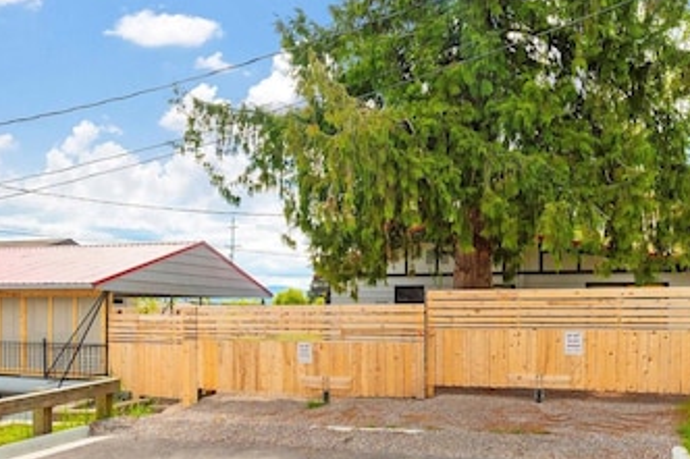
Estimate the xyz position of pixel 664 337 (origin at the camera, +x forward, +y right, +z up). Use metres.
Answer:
(10.76, 4.92, -1.66)

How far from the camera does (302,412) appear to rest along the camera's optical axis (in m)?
11.1

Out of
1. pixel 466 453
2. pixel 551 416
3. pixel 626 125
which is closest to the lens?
pixel 466 453

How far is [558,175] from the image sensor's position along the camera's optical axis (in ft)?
36.6

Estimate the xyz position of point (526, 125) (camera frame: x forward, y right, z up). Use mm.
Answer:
(11061, 2901, 1661)

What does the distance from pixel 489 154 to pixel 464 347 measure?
10.7 feet

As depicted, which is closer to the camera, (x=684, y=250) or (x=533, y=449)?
(x=533, y=449)

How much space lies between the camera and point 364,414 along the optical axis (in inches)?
418

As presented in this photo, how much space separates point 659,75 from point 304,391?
830cm

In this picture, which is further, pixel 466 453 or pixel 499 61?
pixel 499 61

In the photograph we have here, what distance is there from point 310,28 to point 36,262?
42.7 feet

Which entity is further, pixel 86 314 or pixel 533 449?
pixel 86 314

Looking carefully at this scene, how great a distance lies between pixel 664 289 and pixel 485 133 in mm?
3722

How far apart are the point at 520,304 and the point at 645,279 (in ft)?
9.02

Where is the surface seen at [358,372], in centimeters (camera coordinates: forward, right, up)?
(1184, 23, -241)

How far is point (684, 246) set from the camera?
1197 cm

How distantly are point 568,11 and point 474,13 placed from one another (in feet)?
5.50

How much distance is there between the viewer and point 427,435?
8.95m

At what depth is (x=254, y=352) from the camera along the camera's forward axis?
12.3m

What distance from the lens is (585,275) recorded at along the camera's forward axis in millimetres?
17298

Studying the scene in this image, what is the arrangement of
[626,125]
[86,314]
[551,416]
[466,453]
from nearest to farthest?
[466,453], [551,416], [626,125], [86,314]

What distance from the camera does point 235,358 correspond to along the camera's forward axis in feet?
41.0

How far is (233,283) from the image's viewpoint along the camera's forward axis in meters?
25.4
